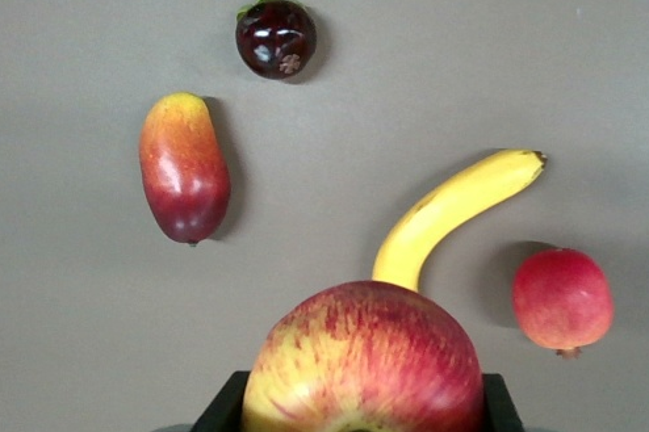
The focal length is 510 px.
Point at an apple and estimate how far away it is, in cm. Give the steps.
Location: (363, 406)
Endpoints: (243, 404), (482, 404)
Apparent span = 482 - 243 = 239 px
Physical span ≈ 6.5 cm
Depth = focal length × physical span / apparent span = 510 × 6.5 / 239 = 13.9 cm
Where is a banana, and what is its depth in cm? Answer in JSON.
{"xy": [506, 172], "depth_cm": 39.3}
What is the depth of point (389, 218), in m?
0.442
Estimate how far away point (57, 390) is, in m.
0.500
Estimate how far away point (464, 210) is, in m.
0.397
